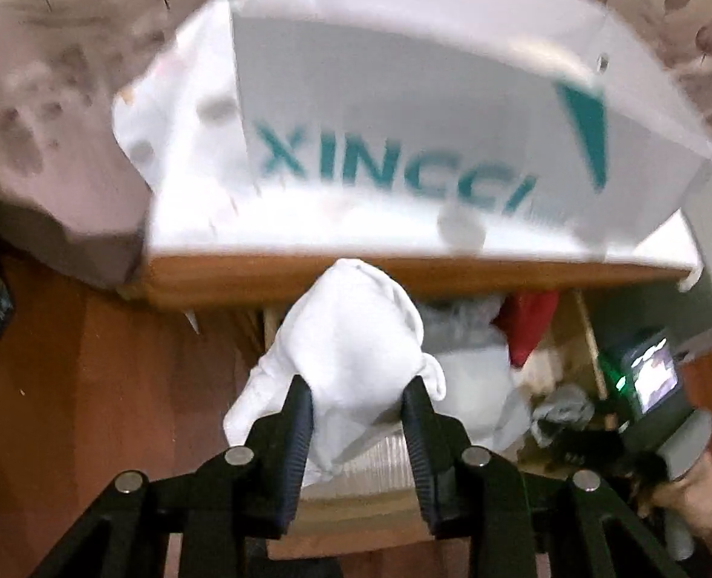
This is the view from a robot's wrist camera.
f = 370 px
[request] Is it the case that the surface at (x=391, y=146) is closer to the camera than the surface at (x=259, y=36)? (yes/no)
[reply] no
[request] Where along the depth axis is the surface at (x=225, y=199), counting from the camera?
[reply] about 8.3 in
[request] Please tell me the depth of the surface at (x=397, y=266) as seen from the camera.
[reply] about 8.3 in
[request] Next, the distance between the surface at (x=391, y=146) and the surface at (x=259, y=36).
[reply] about 3.6 in
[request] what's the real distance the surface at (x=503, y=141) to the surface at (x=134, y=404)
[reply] about 28.7 in
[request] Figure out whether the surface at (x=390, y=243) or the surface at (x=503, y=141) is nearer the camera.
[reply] the surface at (x=503, y=141)
